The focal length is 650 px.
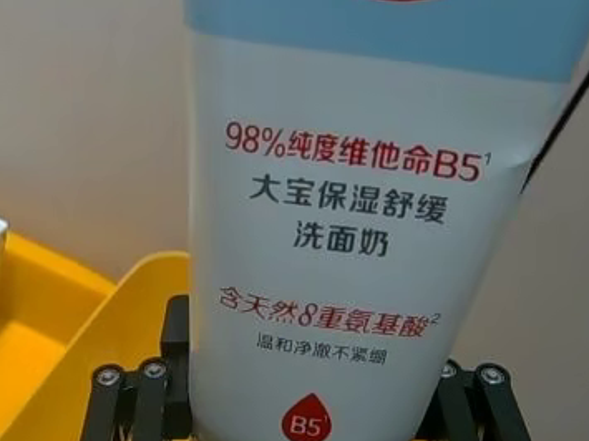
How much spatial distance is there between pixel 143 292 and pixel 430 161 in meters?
0.35

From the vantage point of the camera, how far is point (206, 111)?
0.09 meters

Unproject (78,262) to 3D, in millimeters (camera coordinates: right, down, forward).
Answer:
(-153, 30, 455)

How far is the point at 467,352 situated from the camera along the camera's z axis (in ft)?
1.32

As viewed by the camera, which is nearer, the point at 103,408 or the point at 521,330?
the point at 103,408

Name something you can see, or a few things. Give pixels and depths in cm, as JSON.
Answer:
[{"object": "tube", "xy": [385, 113], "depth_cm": 8.6}]

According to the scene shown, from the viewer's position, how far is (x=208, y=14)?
0.08m

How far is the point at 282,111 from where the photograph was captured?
0.09 m

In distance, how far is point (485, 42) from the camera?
80 mm

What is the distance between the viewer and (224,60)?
0.09m

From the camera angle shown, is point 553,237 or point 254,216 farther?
point 553,237

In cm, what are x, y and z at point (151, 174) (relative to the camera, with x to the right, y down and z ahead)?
(-8.8, -2.8, 39.8)

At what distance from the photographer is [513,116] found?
8.7cm

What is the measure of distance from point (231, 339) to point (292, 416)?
2.0 cm

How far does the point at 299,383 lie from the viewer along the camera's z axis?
0.12 m

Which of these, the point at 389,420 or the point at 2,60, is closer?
the point at 389,420

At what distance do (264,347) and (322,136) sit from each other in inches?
1.70

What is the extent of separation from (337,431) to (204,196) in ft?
0.18
